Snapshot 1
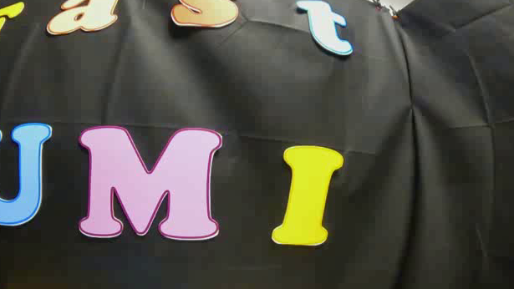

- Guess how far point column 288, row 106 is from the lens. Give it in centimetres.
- approximately 74.6 centimetres
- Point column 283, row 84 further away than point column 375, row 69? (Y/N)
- N
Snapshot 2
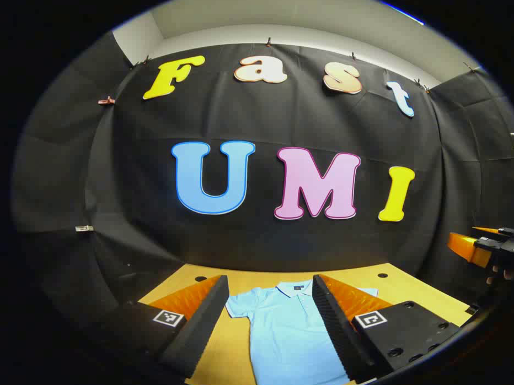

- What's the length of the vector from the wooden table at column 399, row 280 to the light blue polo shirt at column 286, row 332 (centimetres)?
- approximately 58.2 centimetres
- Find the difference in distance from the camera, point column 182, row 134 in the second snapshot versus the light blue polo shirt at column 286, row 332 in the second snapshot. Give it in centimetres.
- approximately 31.9 centimetres
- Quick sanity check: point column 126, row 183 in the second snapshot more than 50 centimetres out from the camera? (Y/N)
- Y
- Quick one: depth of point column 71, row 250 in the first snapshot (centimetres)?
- approximately 54.1 centimetres
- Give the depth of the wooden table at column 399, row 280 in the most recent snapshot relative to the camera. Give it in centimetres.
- approximately 49.5 centimetres
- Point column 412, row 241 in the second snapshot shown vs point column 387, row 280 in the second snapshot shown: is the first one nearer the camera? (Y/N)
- N
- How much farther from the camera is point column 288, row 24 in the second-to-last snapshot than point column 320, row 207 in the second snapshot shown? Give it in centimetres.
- 17.5 centimetres
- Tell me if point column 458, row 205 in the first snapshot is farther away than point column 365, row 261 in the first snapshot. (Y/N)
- N
